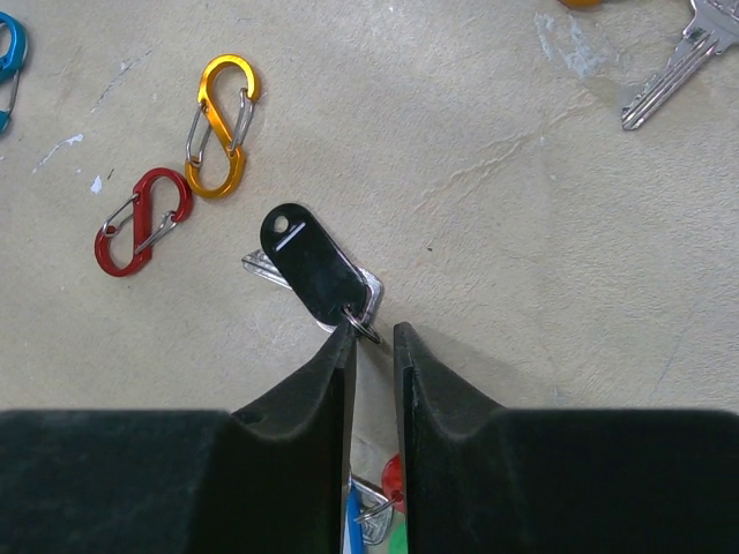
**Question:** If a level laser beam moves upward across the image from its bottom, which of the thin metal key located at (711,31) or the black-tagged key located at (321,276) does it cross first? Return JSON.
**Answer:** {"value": "the black-tagged key"}

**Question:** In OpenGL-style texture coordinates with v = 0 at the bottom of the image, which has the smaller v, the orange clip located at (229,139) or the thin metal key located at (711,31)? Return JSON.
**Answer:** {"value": "the orange clip"}

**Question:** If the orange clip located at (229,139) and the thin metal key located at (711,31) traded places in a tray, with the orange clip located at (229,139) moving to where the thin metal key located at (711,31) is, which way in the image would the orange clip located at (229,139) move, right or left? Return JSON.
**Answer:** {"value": "right"}

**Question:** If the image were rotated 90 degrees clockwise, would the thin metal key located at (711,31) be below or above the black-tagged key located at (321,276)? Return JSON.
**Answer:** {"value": "below"}

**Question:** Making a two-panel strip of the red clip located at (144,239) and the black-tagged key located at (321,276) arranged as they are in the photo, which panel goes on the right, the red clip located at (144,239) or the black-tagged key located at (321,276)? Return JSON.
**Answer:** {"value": "the black-tagged key"}

